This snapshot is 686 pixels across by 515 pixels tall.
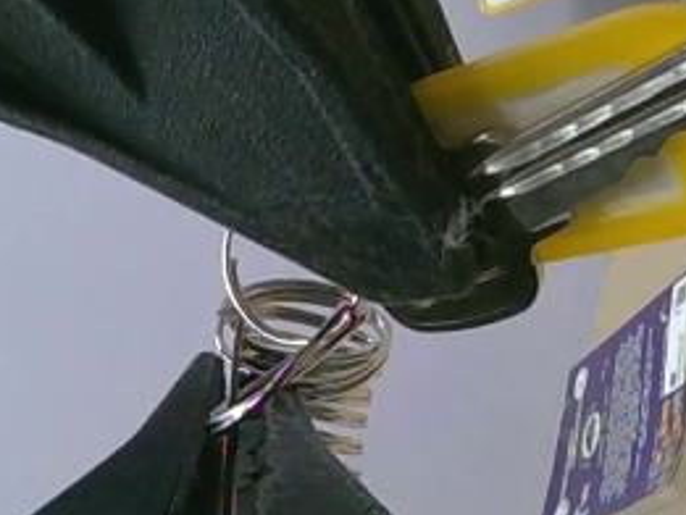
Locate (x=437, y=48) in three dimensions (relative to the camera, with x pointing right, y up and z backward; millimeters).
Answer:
(9, 19, -95)

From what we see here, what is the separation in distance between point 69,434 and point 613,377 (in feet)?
1.209

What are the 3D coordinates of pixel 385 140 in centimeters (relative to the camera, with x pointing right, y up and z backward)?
(0.4, 1.0, -9.1)

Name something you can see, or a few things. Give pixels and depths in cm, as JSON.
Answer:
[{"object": "yellow-headed keys", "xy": [640, 111], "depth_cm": 8.9}]

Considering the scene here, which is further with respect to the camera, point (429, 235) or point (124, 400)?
point (124, 400)

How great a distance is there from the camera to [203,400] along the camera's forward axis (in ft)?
0.412

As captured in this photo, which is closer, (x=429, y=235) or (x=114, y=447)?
(x=429, y=235)

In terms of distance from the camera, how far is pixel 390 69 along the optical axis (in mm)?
91

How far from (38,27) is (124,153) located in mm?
15

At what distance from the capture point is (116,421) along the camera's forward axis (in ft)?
2.361

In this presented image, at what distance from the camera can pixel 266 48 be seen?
88 millimetres

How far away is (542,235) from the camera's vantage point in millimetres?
102

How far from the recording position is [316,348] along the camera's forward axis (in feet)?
0.429

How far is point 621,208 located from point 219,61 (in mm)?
40

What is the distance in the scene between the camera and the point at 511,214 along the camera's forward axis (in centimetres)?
9.9

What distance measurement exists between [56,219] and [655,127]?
0.694 metres

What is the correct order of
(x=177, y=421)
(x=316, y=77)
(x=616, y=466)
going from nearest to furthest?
(x=316, y=77) < (x=177, y=421) < (x=616, y=466)

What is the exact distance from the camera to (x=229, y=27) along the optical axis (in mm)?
88
